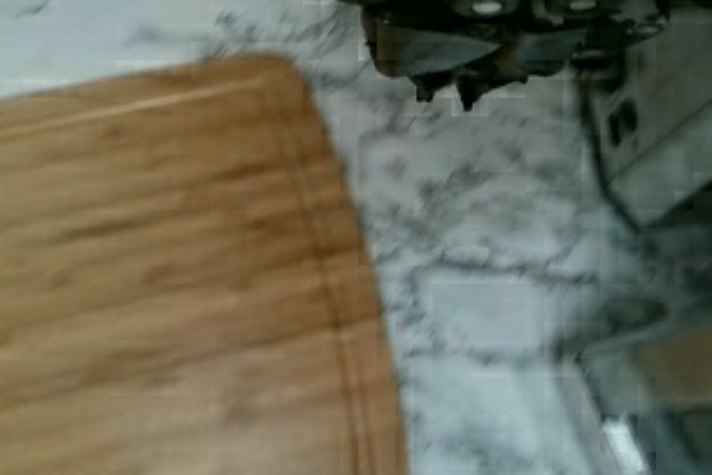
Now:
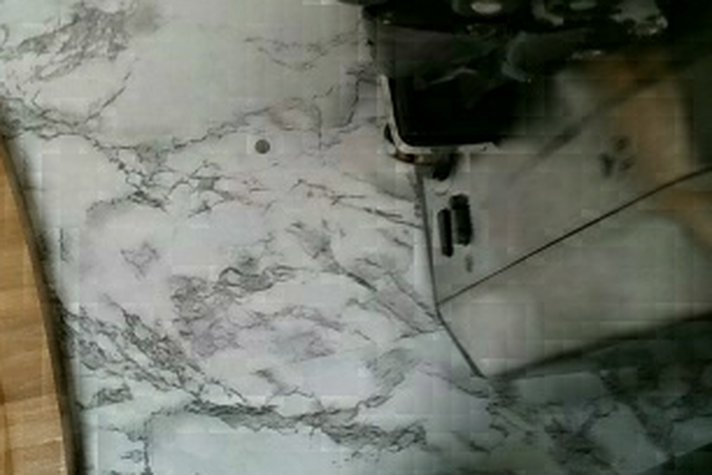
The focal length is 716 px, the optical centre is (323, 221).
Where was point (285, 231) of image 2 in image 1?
[489, 148]
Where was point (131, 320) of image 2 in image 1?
[394, 209]
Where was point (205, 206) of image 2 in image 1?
[434, 132]
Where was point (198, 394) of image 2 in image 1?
[442, 255]
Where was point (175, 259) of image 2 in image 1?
[418, 169]
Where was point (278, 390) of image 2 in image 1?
[493, 251]
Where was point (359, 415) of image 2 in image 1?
[549, 267]
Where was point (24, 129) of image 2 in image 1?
[316, 86]
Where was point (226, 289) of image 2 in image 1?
[453, 187]
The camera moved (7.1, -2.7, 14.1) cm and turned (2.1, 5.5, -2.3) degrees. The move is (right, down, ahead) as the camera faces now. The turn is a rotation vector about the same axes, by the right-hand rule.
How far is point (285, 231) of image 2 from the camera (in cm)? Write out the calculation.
In image 1: (489, 148)
Lens distortion: small
With the camera's turn undone = (489, 148) rotated by (-2.1, -5.5, 2.3) degrees = (420, 181)
Disparity in x = 420 - 285 = 135 px
Pixels from centre = 420 - 323 = 97 px
Depth = (focal length * move right - pixels from centre * move ahead) / disparity = (716 * 7.1 - 97 * 14.1) / 135 = (5083.6 - 1367.7) / 135 = 3715.9 / 135 = 27.5 cm
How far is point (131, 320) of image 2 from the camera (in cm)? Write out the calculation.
In image 1: (394, 209)
Lens distortion: small
With the camera's turn undone = (394, 209) rotated by (-2.1, -5.5, 2.3) degrees = (325, 237)
Disparity in x = 325 - 131 = 194 px
Pixels from centre = 325 - 323 = 2 px
Depth = (focal length * move right - pixels from centre * move ahead) / disparity = (716 * 7.1 - 2 * 14.1) / 194 = (5083.6 - 28.2) / 194 = 5055.4 / 194 = 26.1 cm
